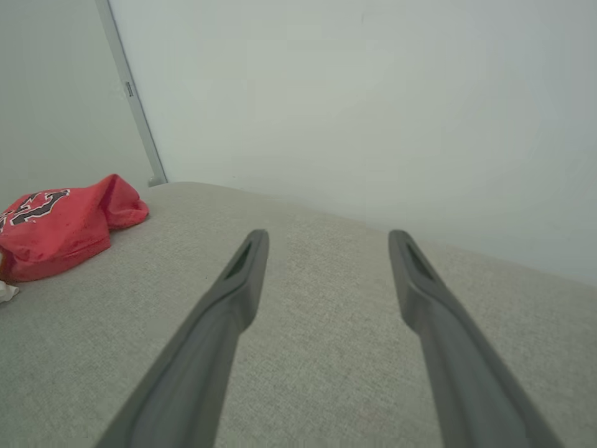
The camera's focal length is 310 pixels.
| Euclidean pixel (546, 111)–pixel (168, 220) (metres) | 0.516 |
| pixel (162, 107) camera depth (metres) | 0.849 |
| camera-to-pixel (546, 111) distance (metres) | 0.341 |
